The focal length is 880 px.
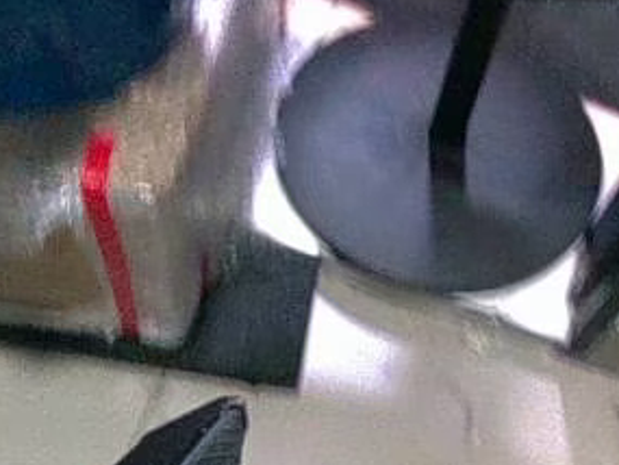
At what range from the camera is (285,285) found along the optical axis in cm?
81.6

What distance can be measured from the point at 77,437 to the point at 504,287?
15.56 inches

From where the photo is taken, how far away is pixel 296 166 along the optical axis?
2.752ft

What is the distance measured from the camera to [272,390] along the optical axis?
783 millimetres

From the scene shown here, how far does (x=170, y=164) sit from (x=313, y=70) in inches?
13.17

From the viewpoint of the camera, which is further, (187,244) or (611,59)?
(611,59)

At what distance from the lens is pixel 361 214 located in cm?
81.6

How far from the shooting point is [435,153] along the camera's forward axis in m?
0.851

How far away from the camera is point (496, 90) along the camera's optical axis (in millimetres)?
879

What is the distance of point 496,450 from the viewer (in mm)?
770

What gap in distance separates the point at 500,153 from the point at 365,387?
0.891 ft

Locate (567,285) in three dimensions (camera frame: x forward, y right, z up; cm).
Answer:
(81.0, 24.6, -5.0)

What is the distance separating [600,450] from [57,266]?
19.63 inches

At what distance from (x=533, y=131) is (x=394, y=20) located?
7.48 inches

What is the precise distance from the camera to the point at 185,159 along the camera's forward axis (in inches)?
23.62

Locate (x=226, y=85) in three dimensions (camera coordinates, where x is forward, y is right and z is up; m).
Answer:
(0.659, -0.058, 0.105)

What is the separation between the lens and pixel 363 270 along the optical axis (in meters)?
0.799

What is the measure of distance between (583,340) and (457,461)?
15.8 centimetres

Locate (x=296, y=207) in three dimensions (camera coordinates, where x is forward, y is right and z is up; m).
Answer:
(0.820, -0.010, 0.022)
